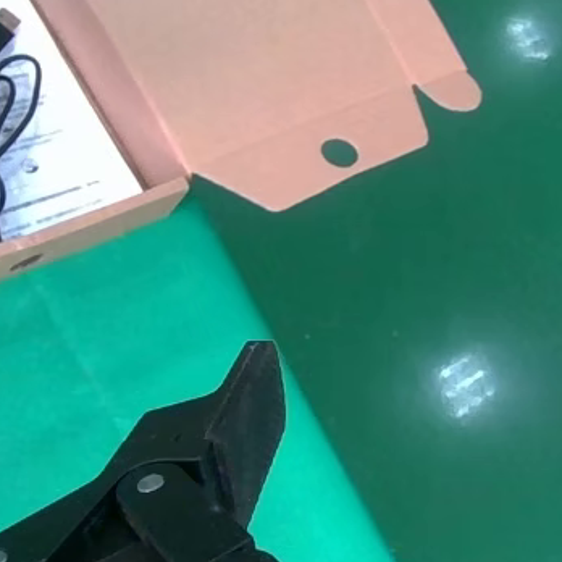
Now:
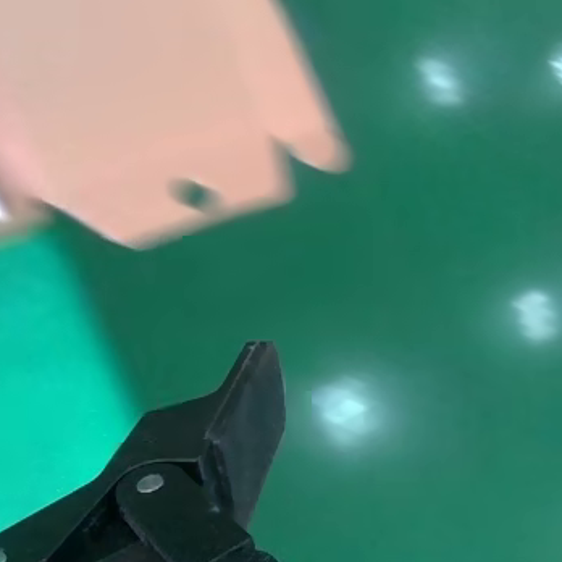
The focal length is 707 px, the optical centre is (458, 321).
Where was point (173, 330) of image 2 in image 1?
[321, 298]
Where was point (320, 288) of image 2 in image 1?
[461, 243]
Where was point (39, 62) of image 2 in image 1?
[164, 24]
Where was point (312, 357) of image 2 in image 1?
[461, 318]
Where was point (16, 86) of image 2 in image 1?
[145, 52]
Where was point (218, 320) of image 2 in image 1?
[364, 285]
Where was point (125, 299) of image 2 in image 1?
[270, 270]
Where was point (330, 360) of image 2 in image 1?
[479, 320]
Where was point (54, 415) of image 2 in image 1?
hidden
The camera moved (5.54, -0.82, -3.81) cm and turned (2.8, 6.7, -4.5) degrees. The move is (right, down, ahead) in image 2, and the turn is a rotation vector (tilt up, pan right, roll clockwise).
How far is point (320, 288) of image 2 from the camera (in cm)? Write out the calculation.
Same point in image 1: (461, 243)
Lens distortion: small
Corrected for the turn = (461, 243) rotated by (-2.8, -6.7, 4.5) degrees = (383, 275)
Parallax in x = 383 - 320 = 63 px
Pixels from centre = 383 - 458 = -75 px
Depth = (focal length * move right - pixels from centre * move ahead) / parallax = (707 * 5.54 - (-75) * (-3.81)) / 63 = (3916.78 - 285.75) / 63 = 3631.03 / 63 = 57.6 cm
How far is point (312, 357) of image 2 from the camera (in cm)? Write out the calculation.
Same point in image 1: (461, 318)
Lens distortion: small
Corrected for the turn = (461, 318) rotated by (-2.8, -6.7, 4.5) degrees = (377, 350)
Parallax in x = 377 - 312 = 65 px
Pixels from centre = 377 - 458 = -81 px
Depth = (focal length * move right - pixels from centre * move ahead) / parallax = (707 * 5.54 - (-81) * (-3.81)) / 65 = (3916.78 - 308.61) / 65 = 3608.17 / 65 = 55.5 cm
